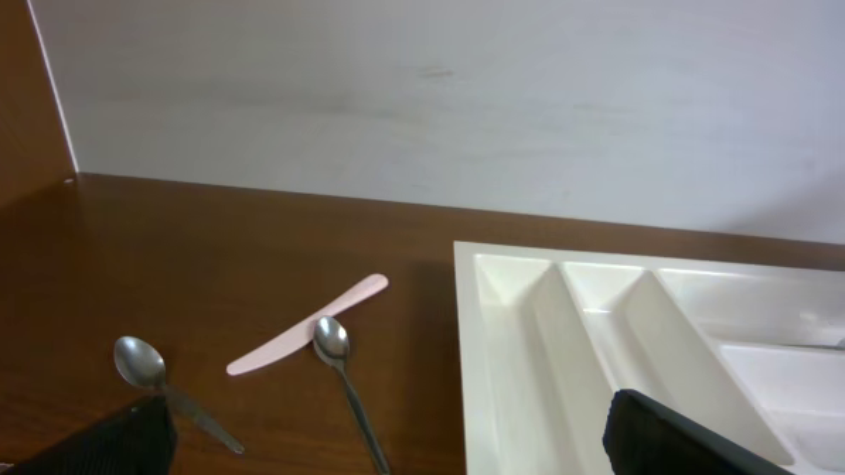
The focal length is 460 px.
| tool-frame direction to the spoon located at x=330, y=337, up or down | down |
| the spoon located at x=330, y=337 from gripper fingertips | 26.0 centimetres |
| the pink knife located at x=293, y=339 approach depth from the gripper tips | 23.1 centimetres |
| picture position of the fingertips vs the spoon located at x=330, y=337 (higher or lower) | lower |
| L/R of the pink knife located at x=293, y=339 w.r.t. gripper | left |
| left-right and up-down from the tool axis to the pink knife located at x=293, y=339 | 8.0 centimetres to the left, 15.1 centimetres down |
